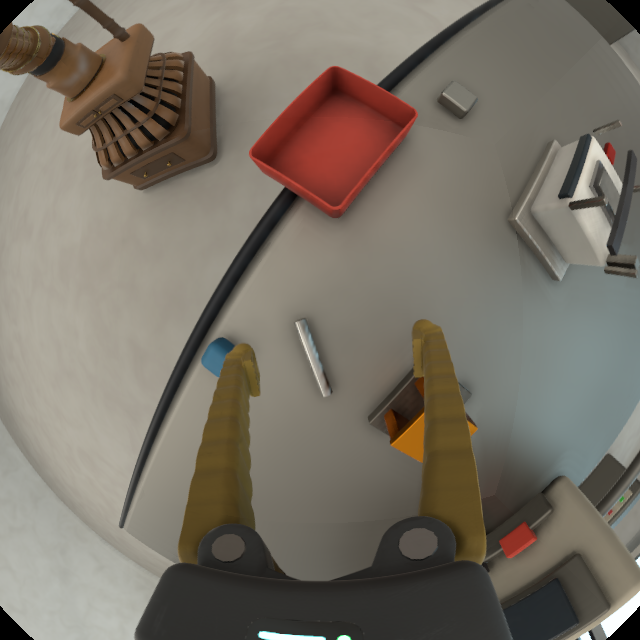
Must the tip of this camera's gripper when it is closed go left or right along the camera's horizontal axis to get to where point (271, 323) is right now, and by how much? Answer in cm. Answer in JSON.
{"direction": "left", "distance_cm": 7.4}

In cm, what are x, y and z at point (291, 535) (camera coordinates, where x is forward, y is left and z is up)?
(42.4, 6.2, -46.9)

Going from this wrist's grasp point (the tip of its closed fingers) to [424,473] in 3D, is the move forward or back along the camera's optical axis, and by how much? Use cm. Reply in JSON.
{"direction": "back", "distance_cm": 16.3}

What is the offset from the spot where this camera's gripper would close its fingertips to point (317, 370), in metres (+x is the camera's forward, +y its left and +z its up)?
(0.084, 0.016, -0.033)

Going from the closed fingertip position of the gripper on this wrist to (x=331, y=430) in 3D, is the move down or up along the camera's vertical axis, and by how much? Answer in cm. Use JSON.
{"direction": "down", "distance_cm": 13.1}

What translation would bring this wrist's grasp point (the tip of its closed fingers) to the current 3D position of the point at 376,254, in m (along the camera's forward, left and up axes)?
(0.065, -0.055, 0.108)

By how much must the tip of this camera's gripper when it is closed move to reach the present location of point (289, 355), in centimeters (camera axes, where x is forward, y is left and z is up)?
(9.9, 5.2, -1.6)

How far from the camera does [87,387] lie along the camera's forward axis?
1.414 m

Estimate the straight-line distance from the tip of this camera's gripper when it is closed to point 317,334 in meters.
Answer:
0.093

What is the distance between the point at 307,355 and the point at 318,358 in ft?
0.046

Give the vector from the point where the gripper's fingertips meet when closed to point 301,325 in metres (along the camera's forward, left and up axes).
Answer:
(0.073, 0.034, 0.023)

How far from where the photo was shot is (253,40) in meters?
0.849

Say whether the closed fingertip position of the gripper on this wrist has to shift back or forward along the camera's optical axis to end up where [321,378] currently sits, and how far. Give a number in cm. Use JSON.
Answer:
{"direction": "forward", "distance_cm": 8.6}

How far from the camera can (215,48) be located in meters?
0.861

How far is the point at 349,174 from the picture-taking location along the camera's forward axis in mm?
275

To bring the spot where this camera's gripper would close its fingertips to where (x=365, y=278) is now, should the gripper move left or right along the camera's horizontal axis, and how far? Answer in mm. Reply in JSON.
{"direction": "right", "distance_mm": 42}

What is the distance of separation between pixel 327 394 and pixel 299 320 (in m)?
0.102

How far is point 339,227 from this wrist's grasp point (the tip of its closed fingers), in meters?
0.152

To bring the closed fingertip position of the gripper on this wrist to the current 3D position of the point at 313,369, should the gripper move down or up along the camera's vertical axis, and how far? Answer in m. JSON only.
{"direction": "down", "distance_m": 0.032}

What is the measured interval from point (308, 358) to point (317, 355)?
1.2 centimetres
